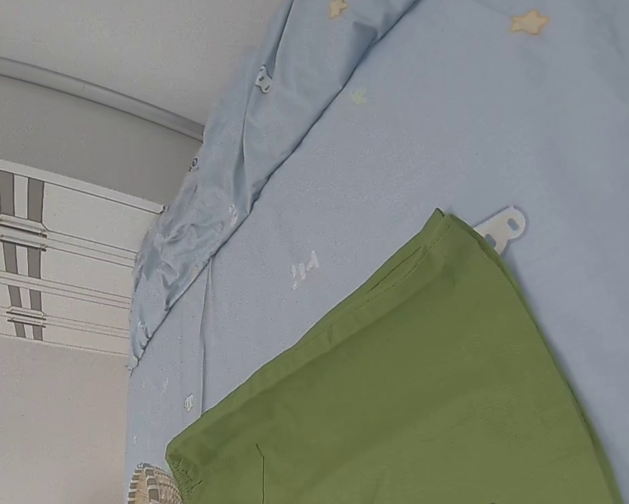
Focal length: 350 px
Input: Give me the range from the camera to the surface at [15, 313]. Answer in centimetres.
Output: 172.8 cm from the camera.
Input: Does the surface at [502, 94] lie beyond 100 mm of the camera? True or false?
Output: true
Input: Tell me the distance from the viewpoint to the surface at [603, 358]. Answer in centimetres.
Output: Around 15.2 cm.
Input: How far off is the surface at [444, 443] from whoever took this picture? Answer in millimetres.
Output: 192 mm, roughly.
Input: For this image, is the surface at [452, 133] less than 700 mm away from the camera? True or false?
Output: true
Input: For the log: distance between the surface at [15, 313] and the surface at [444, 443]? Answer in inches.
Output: Close to 95.7 in.
